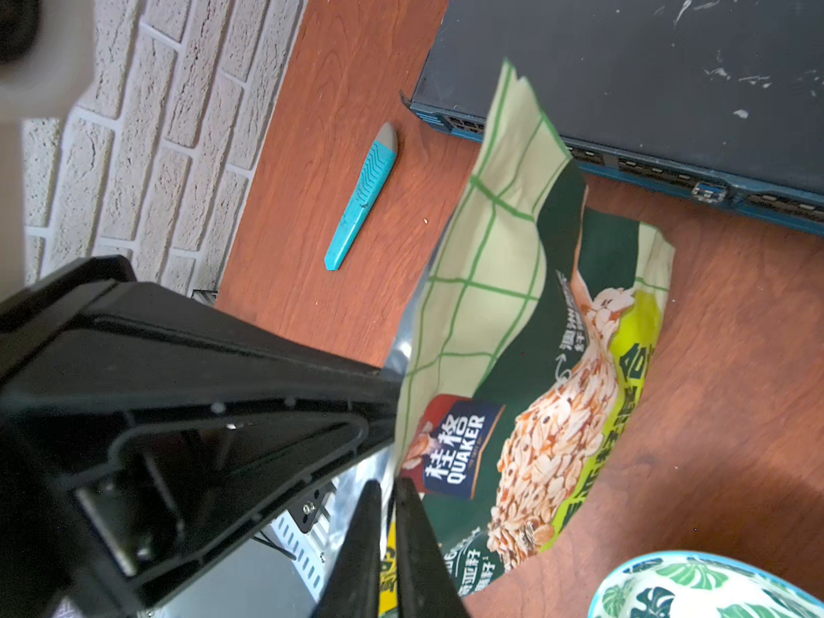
Question: How much should the claw move across and up or down to aim at the leaf-patterned white bowl at (668, 584), in millimetres? No need to be exact.
Answer: 163 mm right / 143 mm down.

Question: How far away along the pointing direction is the leaf-patterned white bowl at (668, 584) from the gripper fingertips, in millimetres? No need to be exact.
Answer: 54 mm.

